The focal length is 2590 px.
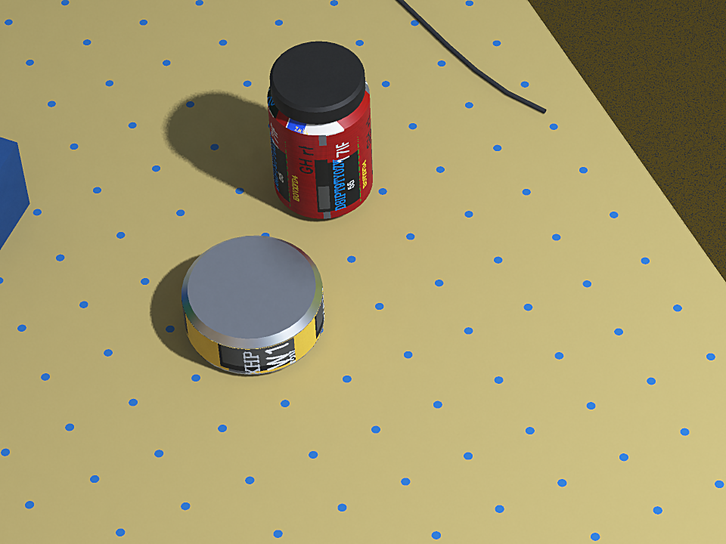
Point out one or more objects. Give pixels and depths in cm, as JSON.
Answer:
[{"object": "can", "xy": [252, 304], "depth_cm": 154.1}]

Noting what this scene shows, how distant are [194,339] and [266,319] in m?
0.048

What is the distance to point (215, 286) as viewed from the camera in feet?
5.085

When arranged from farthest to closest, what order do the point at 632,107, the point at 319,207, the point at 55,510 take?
the point at 632,107, the point at 319,207, the point at 55,510

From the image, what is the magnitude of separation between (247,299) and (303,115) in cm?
11.5

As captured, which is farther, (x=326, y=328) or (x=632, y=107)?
(x=632, y=107)

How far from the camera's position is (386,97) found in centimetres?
168.5

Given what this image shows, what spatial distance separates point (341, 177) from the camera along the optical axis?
1.589 metres

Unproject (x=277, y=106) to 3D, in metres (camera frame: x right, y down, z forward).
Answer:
(-0.051, -0.100, 1.555)

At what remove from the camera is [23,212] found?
1.633 m

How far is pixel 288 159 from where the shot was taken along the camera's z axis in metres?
1.581

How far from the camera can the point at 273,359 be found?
5.048ft

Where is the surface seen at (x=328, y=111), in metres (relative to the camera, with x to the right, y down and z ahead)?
(-0.021, -0.096, 1.541)

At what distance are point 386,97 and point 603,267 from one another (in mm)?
195

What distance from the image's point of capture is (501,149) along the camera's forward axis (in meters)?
1.655

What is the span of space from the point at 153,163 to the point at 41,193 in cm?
7.3

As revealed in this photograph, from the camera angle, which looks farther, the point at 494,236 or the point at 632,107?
the point at 632,107

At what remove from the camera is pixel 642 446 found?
1514mm
